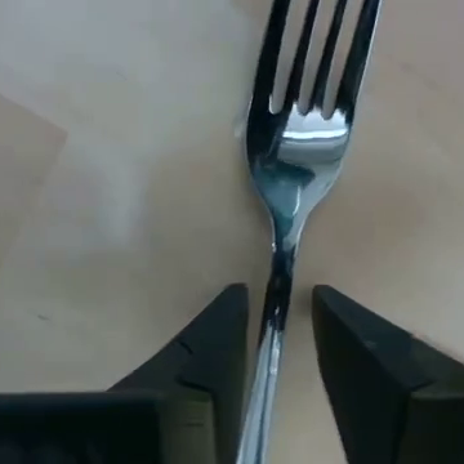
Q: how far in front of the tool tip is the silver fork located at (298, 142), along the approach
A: 0.7 centimeters.
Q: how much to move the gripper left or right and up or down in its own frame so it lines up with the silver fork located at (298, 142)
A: Right: 0.1 centimeters, up: 4.0 centimeters.
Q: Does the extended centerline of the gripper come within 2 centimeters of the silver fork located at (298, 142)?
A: No.
